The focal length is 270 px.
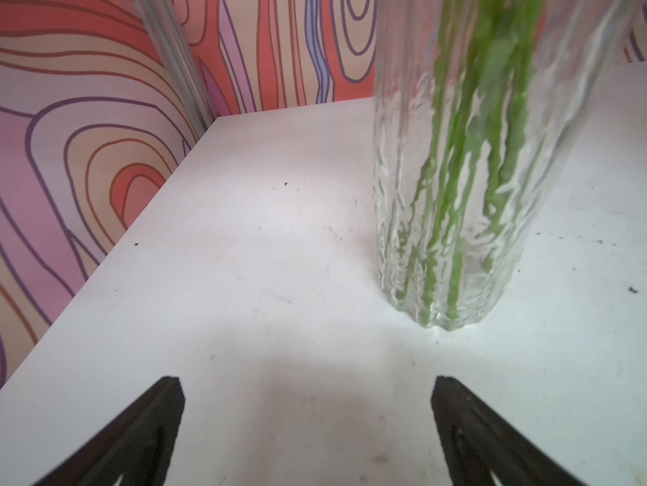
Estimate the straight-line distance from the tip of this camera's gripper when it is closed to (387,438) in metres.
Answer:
0.071

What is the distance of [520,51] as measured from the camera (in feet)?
0.235

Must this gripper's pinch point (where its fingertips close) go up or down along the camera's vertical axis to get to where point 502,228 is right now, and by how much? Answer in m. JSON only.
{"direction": "up", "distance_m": 0.054}

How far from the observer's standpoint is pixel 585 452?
0.418 ft

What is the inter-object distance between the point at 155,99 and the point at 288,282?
0.351 metres

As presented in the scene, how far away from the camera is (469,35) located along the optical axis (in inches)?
2.87

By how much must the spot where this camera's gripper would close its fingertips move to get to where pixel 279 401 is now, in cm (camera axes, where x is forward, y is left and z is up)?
(6.0, 1.9, -3.6)

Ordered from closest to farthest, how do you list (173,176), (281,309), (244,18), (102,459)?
(102,459), (281,309), (173,176), (244,18)

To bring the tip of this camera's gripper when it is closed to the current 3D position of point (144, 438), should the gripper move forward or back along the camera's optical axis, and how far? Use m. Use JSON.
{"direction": "back", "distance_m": 0.022}

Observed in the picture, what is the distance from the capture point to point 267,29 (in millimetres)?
380

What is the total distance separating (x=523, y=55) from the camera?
72 mm

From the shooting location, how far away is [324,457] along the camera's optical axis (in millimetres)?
137

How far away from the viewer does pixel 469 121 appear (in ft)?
0.282

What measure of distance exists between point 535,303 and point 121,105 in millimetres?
451

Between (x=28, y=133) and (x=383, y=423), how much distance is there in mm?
365

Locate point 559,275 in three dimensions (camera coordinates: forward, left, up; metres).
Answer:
(0.181, -0.147, -0.019)

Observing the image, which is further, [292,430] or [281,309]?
[281,309]

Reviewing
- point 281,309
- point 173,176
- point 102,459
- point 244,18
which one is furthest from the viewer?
point 244,18

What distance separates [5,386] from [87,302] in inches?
2.76

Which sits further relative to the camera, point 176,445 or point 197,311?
point 197,311

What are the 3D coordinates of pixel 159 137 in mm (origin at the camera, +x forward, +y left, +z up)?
(377, 240, 144)

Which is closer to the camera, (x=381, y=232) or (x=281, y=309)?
(x=381, y=232)

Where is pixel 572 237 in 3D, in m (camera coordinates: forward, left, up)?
(0.197, -0.169, 0.004)

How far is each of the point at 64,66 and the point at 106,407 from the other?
31.1 centimetres

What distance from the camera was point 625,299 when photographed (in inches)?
6.55

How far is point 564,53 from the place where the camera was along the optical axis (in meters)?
0.070

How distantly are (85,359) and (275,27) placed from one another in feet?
1.400
